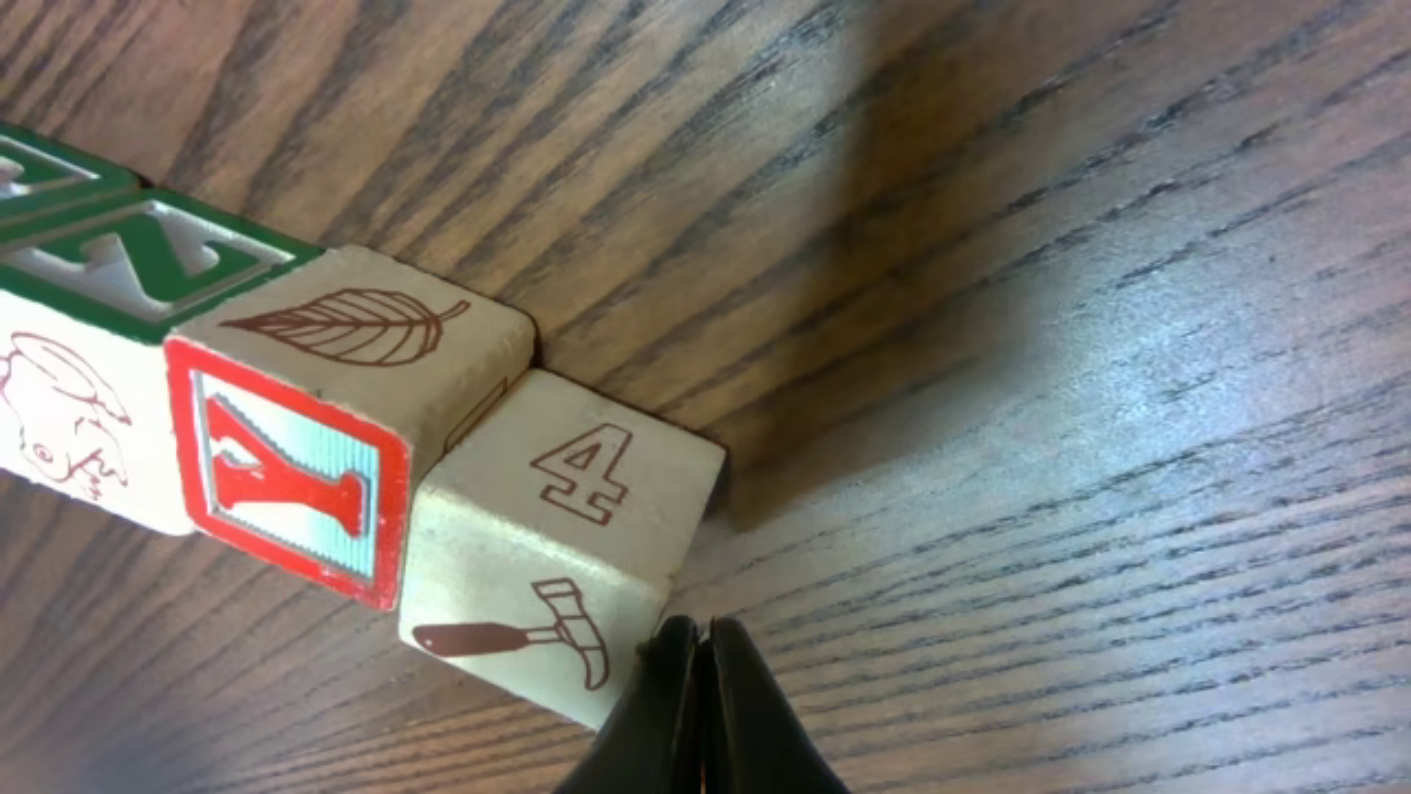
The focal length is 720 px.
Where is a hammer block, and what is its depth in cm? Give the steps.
Position in the image: (561, 503)
Edges: (485, 679), (605, 399)
Size in the image = sqrt((605 - 485)^2 + (679 - 399)^2) = 305 px
Physical size ≈ 3.8 cm
Distance from the camera = focal length * physical size / size in the image = 720 * 3.8 / 305 = 9.0 cm
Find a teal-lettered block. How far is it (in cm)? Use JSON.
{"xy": [124, 263], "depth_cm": 8.7}
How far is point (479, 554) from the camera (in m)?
0.079
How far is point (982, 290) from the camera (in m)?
0.083
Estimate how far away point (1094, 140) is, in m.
0.073
